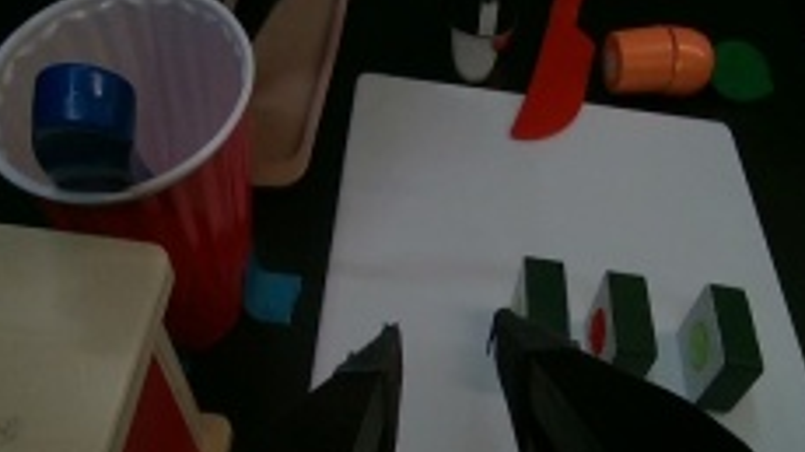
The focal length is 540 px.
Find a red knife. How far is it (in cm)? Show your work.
Position in the image: (551, 50)
Endpoints: (540, 45), (594, 61)
Size in the image = sqrt((594 - 540)^2 + (61 - 45)^2) = 56 px
Actual size: about 4.1 cm
Distance = focal length * actual size / size in the image = 540 * 4.1 / 56 = 39.5 cm
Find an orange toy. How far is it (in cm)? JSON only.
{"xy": [656, 54], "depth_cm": 37.2}
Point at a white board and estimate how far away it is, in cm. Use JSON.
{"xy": [516, 190], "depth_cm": 33.8}
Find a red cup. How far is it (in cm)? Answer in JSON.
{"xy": [194, 240], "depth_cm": 21.2}
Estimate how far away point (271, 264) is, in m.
0.297
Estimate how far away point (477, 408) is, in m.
0.267
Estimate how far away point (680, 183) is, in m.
0.353
